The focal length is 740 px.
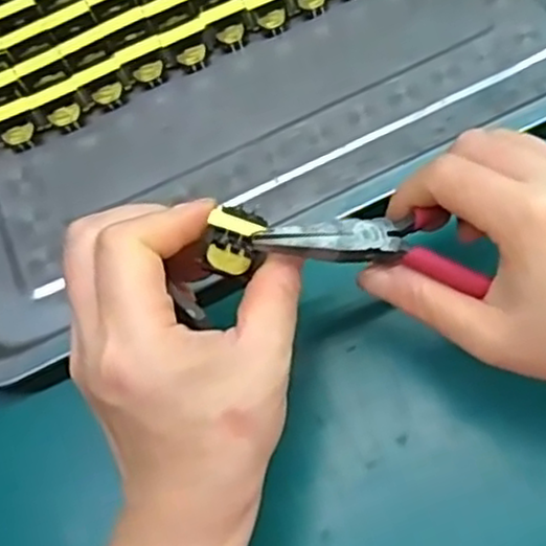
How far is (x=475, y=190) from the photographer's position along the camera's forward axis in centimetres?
25.2

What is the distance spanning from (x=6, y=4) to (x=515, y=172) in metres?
0.303

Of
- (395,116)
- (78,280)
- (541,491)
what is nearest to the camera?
(78,280)

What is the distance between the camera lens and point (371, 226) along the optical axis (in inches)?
10.57

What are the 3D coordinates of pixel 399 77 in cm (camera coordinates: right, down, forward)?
(6.7, -10.4, 38.2)

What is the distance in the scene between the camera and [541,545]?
0.320 metres

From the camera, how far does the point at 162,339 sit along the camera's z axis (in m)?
0.241

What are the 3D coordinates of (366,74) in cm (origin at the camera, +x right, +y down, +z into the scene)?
(5.1, -10.7, 38.9)

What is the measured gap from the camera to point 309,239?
10.28 inches

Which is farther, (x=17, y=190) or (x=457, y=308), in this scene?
(x=17, y=190)

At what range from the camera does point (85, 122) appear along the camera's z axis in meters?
0.409

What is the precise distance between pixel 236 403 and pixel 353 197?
4.99 inches

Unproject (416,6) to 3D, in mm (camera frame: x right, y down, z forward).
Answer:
(81, -150, 400)

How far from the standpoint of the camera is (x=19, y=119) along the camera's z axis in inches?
15.32

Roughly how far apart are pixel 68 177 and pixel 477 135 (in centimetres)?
22.5

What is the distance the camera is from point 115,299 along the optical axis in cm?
24.0

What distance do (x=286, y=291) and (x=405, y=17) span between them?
212 mm

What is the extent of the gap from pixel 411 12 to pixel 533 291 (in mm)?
219

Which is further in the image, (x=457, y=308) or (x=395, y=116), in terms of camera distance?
(x=395, y=116)

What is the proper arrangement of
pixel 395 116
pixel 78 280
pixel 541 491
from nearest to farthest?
1. pixel 78 280
2. pixel 541 491
3. pixel 395 116

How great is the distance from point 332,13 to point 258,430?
0.256 metres

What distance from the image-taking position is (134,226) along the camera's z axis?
249mm
